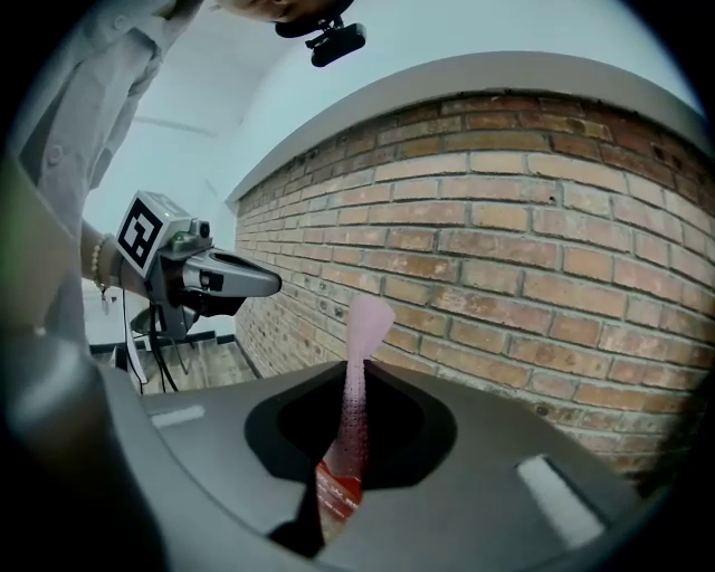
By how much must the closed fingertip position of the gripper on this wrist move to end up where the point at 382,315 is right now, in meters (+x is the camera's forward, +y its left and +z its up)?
(0.020, -0.026, 0.026)

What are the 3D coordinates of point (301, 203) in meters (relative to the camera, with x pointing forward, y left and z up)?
(0.643, 0.237, 0.319)

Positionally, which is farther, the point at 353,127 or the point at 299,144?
the point at 299,144

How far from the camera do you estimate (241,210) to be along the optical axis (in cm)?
129.4

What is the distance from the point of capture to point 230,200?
1249mm

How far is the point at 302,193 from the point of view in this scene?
2.100ft

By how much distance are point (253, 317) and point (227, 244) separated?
88.8 cm

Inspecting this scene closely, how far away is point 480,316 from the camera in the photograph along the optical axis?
10.94 inches

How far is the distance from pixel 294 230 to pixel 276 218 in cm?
22.4

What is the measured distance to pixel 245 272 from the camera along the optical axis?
0.16m

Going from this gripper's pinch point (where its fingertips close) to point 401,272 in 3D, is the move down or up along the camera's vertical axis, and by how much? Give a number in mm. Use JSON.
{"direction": "up", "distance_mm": 73}

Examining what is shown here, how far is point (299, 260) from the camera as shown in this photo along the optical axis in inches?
25.60

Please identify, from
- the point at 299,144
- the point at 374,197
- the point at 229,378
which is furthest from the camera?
the point at 229,378

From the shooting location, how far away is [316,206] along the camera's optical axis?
57.5 cm

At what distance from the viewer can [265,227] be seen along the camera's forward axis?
0.90 meters

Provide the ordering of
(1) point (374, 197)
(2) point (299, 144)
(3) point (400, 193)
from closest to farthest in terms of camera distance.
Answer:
(3) point (400, 193) → (1) point (374, 197) → (2) point (299, 144)

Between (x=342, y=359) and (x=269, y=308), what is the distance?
572mm

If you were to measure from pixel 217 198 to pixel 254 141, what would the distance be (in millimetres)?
952

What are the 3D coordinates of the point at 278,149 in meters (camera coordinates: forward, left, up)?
(0.534, 0.317, 0.525)

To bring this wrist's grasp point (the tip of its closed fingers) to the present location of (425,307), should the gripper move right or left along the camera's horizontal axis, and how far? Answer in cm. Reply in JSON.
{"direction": "right", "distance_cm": 15.3}

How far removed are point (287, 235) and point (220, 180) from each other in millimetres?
1373

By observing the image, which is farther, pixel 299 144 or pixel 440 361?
pixel 299 144

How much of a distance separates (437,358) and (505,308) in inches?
6.78

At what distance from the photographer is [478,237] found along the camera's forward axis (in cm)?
27.7

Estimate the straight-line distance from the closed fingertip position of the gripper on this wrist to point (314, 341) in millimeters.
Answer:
553

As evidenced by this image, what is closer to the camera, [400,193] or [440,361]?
[440,361]

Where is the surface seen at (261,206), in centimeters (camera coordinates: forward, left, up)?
(94.5, 61.8, 48.0)
